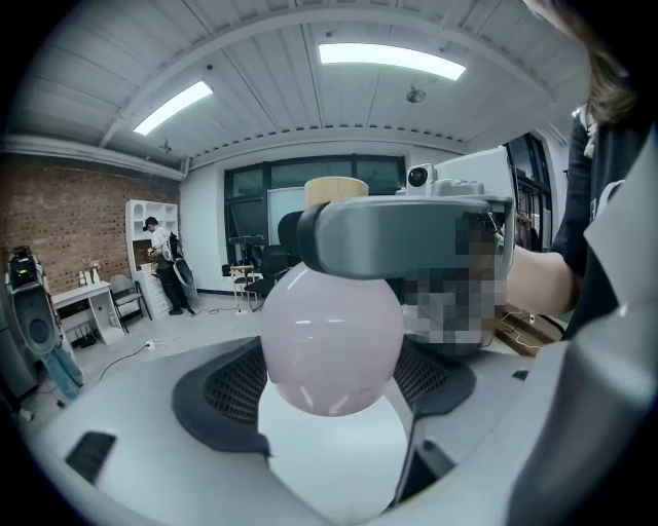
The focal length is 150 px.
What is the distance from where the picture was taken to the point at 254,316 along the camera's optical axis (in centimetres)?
199.5

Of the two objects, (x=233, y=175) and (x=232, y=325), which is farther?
(x=233, y=175)

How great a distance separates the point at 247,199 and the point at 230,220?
0.560 metres

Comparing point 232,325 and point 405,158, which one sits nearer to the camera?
point 232,325

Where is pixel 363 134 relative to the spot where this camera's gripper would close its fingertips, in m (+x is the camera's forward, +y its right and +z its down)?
(1.965, 0.539, -2.131)

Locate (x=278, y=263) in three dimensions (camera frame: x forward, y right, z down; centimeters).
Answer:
(223.5, -76.7, 3.0)

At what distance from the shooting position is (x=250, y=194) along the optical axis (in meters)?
2.748

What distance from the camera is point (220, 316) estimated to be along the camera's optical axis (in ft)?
6.297

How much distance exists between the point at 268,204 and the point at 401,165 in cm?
262.2

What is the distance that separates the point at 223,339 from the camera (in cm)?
145.5

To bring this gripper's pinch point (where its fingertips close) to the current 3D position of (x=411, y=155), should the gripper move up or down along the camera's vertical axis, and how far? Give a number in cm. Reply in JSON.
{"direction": "up", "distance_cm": 184.9}

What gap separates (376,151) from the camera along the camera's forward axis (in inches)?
92.41

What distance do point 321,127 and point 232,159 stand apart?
1717 millimetres

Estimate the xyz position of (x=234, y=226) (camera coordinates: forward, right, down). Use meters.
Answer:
(2.875, -1.957, -0.724)

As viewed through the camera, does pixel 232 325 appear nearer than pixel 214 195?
Yes

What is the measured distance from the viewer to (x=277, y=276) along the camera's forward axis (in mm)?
1979

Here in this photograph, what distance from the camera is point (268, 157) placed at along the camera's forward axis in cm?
247.6

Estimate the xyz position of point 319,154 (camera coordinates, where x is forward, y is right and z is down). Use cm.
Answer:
(252.4, -19.4, -197.4)

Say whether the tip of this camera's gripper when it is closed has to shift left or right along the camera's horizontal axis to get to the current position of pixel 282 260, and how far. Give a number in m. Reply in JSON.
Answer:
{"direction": "left", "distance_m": 0.708}

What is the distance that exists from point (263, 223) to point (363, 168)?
214.1cm

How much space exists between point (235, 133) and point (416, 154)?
9.999 ft

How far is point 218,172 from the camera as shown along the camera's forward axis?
95.05 inches

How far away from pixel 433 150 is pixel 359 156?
4.437ft

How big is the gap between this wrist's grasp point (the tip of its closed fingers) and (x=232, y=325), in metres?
2.227

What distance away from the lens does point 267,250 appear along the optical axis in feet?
7.649
